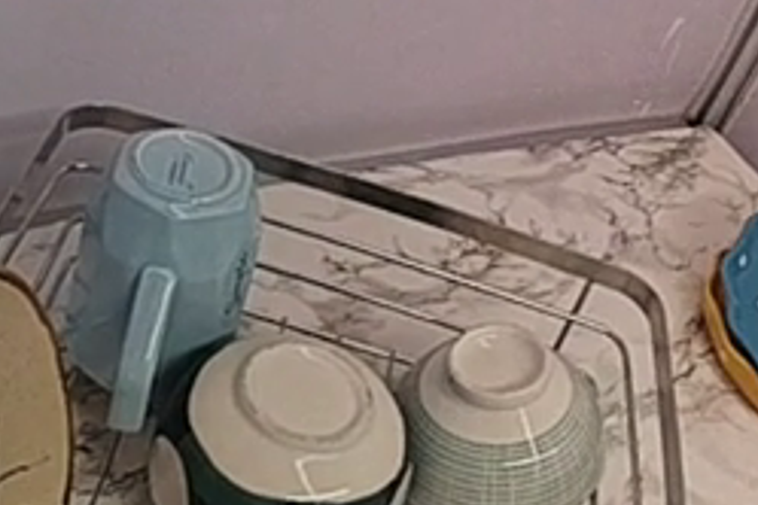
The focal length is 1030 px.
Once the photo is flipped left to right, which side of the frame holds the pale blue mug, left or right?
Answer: Right.
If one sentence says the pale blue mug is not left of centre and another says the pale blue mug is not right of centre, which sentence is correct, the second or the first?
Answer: The second.
